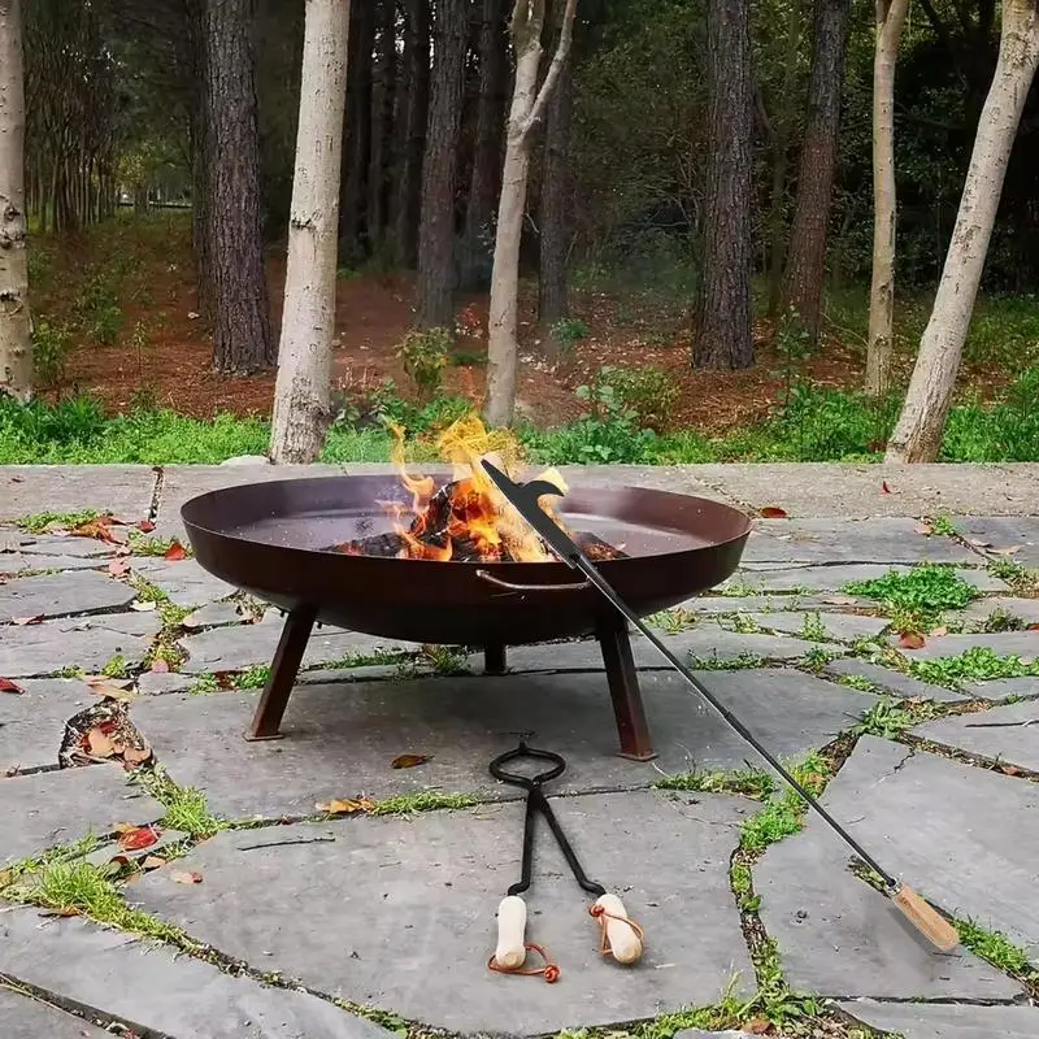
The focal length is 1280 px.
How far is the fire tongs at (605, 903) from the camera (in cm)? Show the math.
Endpoints: (553, 752), (553, 981)
Physical size ~ 31.3 cm
Apparent size = 981 - 752 = 229 px
Depth = focal length * physical size / apparent size = 1280 * 31.3 / 229 = 175.0 cm
